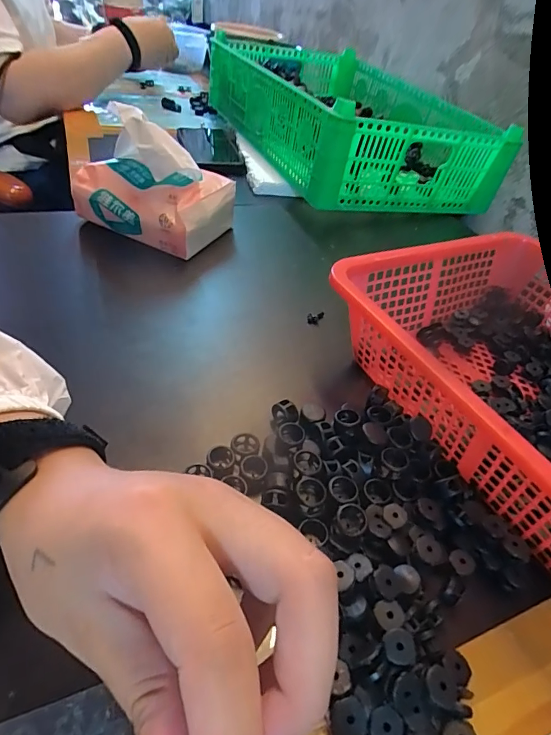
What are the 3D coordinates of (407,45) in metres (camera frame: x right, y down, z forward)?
(0.240, -0.587, 0.764)

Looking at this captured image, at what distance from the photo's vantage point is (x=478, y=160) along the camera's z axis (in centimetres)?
54.0

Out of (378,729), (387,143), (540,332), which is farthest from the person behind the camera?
(387,143)

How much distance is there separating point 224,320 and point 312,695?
0.284m

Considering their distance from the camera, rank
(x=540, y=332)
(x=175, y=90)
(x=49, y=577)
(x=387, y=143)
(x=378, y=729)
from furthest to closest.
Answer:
(x=175, y=90) > (x=387, y=143) > (x=540, y=332) > (x=378, y=729) > (x=49, y=577)

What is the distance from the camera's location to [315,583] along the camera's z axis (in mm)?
111

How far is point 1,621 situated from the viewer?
17.6 centimetres

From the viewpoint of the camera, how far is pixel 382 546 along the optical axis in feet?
0.707

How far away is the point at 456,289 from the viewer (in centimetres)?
36.9

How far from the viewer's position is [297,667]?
0.105 m

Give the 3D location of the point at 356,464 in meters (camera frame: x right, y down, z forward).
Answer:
(0.048, 0.057, 0.246)

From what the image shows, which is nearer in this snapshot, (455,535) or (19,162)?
(455,535)

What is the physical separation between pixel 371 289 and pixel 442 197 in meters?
0.340

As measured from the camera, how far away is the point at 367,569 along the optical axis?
0.655 ft

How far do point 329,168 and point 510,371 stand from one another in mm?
299

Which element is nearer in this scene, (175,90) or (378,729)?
(378,729)

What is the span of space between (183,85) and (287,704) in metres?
1.072

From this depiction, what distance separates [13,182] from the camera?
665 millimetres

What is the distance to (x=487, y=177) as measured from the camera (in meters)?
0.564

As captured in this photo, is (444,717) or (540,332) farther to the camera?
(540,332)

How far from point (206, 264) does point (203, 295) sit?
0.192 ft

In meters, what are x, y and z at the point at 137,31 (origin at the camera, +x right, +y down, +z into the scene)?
(-0.240, -0.587, 0.730)

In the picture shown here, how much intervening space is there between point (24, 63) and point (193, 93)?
0.360 meters
